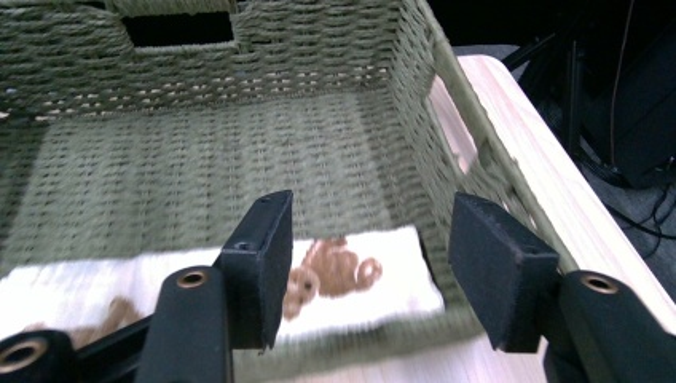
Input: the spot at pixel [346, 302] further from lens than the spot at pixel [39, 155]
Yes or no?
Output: no
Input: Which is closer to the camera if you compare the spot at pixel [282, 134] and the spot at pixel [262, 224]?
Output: spot at pixel [262, 224]
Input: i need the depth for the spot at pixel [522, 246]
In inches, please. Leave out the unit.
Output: 2.8
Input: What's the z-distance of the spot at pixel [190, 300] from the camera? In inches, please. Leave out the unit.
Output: 2.4
